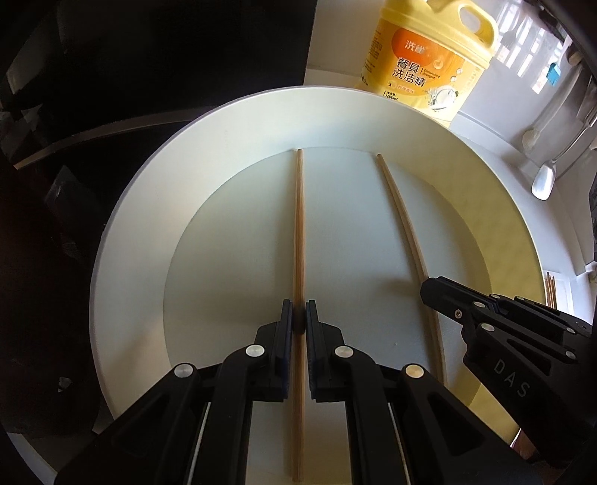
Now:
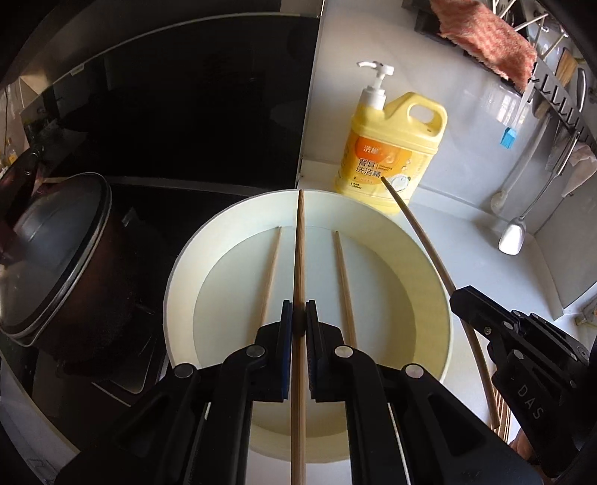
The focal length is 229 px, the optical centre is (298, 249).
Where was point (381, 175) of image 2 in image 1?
[425, 84]
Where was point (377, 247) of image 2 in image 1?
[437, 178]
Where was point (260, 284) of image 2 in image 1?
[275, 250]
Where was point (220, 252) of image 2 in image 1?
[195, 201]
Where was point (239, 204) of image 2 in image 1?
[222, 110]
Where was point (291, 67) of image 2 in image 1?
out of view
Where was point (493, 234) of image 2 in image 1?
[522, 174]
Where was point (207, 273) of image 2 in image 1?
[177, 244]
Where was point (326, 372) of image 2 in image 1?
on the gripper
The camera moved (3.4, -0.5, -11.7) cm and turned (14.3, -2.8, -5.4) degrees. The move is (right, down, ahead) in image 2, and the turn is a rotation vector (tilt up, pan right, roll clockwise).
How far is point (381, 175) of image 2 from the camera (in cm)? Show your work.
In image 1: (425, 84)
Lens distortion: too large to triangulate
Depth ≈ 31.5 cm
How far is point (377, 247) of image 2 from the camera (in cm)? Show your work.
In image 1: (437, 178)
Lens distortion: too large to triangulate
Depth ≈ 29.7 cm
